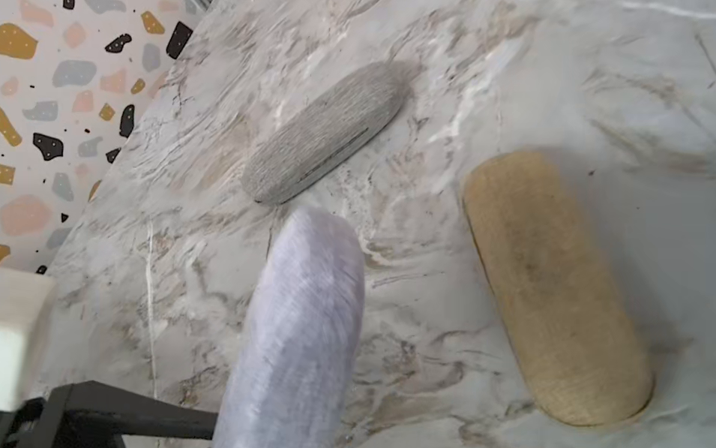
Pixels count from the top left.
Need the closer of point (x=331, y=46) and point (x=565, y=53) to the camera. Reply in plain English. -> Point (x=565, y=53) sits closer.
I want to know how far point (x=10, y=93) is from the camera. In centimetres, please. Reply in plain English. -> Roughly 60.0 cm from the viewpoint.
the depth at point (x=539, y=202)? In centimetres, please. Reply in plain English. -> That's 30.7 cm.
Please estimate how far point (x=539, y=202) lies from point (x=320, y=52). In centimetres, please. Reply in plain English. -> Estimated: 31.9 cm.
